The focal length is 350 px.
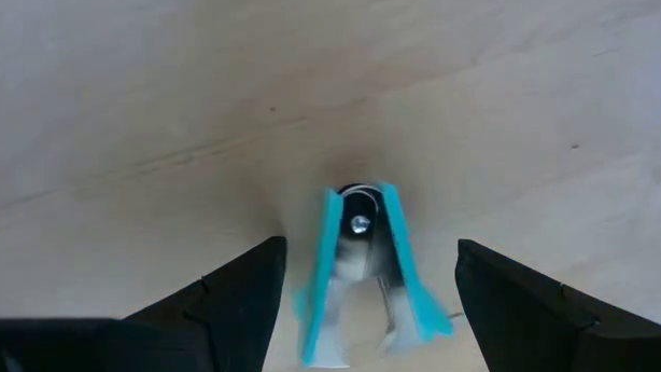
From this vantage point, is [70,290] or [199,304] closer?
[199,304]

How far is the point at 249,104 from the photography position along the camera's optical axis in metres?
0.088

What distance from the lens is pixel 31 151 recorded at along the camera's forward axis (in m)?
0.082

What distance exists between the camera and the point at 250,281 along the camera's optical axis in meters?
0.076

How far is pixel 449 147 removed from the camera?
10.6 cm

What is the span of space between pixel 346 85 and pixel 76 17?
60mm

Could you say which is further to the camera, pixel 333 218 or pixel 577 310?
pixel 333 218

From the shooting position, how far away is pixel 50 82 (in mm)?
77

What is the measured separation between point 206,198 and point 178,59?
0.119ft

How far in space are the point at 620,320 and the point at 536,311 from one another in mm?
13

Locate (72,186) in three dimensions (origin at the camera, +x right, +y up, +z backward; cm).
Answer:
(-6.5, 0.0, -8.8)

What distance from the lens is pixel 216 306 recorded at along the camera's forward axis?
0.063m

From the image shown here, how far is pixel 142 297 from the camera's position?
0.107 meters

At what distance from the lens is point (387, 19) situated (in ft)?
0.281

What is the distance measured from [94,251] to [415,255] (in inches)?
3.91

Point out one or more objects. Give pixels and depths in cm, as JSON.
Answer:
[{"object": "teal stapler remover", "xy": [328, 256], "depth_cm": 9.6}]

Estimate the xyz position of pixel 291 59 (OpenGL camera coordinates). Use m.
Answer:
(-0.010, 0.031, -0.085)

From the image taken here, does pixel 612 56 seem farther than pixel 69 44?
Yes
